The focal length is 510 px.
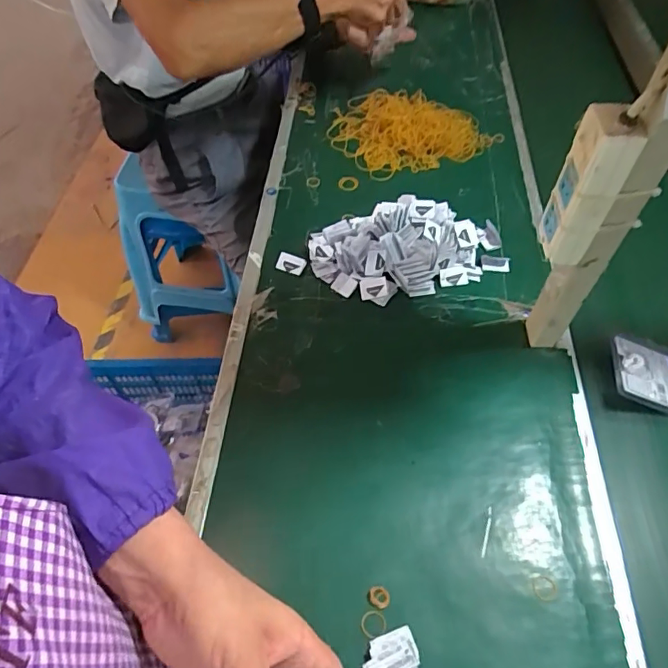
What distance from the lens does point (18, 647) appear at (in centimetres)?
19.4

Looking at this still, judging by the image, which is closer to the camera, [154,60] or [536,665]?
[536,665]

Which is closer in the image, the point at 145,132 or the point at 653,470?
the point at 653,470

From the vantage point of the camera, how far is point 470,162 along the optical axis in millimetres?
853

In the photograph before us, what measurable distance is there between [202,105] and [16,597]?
0.942m

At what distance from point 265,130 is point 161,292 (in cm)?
57.3

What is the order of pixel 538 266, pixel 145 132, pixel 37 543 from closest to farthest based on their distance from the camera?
pixel 37 543
pixel 538 266
pixel 145 132

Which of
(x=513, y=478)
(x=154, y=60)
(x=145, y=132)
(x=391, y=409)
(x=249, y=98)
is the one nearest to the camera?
(x=513, y=478)

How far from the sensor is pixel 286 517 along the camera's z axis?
0.503 m

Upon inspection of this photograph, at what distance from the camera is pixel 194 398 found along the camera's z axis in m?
1.204

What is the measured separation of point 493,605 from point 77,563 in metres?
0.363

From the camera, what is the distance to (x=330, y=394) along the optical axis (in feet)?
1.940

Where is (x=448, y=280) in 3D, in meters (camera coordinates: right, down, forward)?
(0.154, -0.071, 0.682)

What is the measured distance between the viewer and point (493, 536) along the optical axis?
19.29 inches

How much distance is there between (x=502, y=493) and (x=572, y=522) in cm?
7.0

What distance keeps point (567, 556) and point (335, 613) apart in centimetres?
22.3

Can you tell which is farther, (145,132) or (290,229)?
(145,132)

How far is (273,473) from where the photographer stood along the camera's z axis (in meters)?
0.526

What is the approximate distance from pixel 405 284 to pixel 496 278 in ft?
0.417

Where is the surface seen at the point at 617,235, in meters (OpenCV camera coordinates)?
(0.257, -0.090, 0.461)

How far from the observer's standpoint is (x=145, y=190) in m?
1.143

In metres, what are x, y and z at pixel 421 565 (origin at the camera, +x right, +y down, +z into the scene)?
(0.084, 0.221, 0.483)

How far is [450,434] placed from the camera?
0.553 m
